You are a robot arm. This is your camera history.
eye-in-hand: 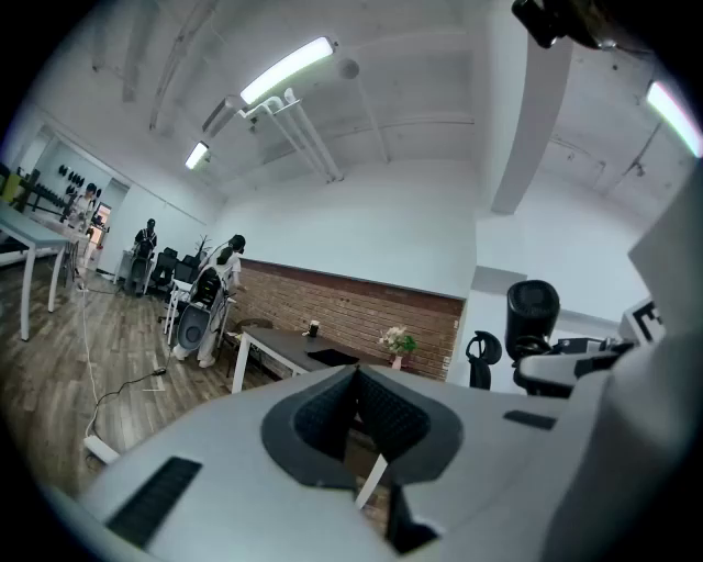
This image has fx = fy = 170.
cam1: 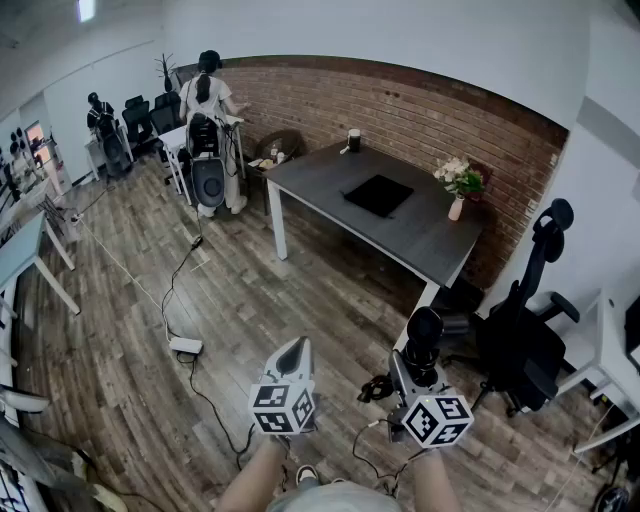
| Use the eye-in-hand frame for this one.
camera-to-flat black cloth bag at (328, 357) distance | 3.4 feet |
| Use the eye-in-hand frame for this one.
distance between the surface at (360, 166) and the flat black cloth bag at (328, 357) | 7.9 feet |
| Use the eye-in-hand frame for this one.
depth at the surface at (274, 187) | 9.5 feet |
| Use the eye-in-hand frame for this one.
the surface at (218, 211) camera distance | 12.3 feet |
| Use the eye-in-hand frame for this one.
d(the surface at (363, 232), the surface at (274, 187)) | 8.1 feet |
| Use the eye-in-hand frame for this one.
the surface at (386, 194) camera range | 5.7 feet |
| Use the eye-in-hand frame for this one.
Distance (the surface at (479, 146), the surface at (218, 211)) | 19.1 feet |
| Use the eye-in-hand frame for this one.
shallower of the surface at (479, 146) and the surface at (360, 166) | The surface at (479, 146) |
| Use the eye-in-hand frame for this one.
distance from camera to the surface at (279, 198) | 8.6 feet |
